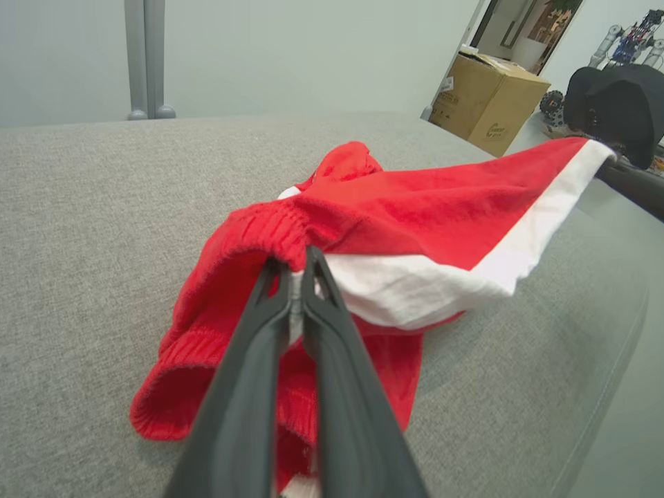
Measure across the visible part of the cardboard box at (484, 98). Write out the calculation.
Physical span ≈ 34.7 cm
Edges: (448, 79), (526, 121)
Span in pixels = sqrt((526 - 448)^2 + (121 - 79)^2) = 89 px
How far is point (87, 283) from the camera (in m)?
0.20
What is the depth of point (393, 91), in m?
1.13
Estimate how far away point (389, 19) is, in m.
0.93
